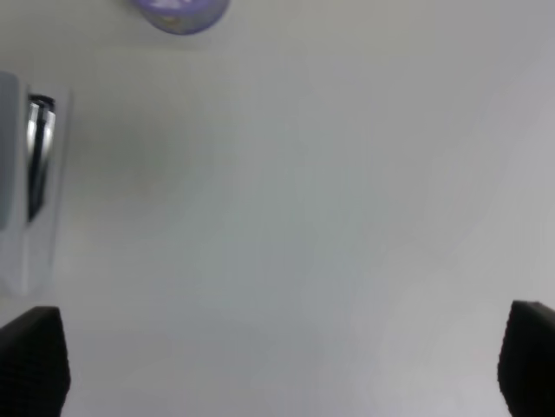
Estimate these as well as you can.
left/right distance from the fingertips to the stapler
(A) left by 13.8 centimeters
(B) right by 13.8 centimeters
Answer: (A) left by 13.8 centimeters
How far is the stapler beyond where the jaws currently end, along the gripper axis?
(A) 37.6 centimeters
(B) 19.0 centimeters
Answer: (B) 19.0 centimeters
